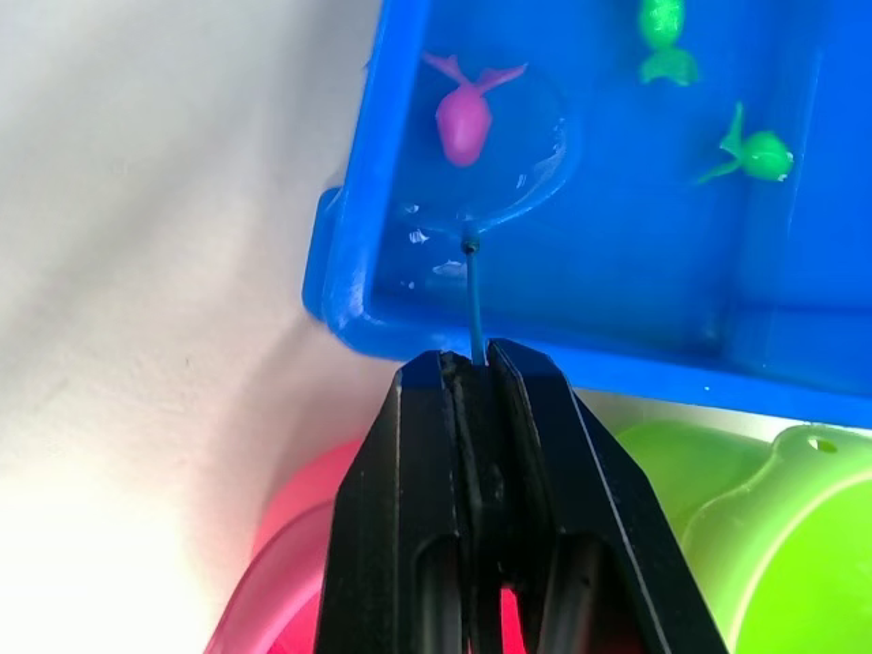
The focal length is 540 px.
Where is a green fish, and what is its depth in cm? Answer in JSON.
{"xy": [765, 157], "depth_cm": 20.8}
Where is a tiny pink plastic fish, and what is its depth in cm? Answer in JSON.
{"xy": [465, 119], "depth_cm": 17.0}
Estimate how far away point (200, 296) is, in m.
0.176
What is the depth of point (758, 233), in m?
0.223
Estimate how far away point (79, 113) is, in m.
0.164
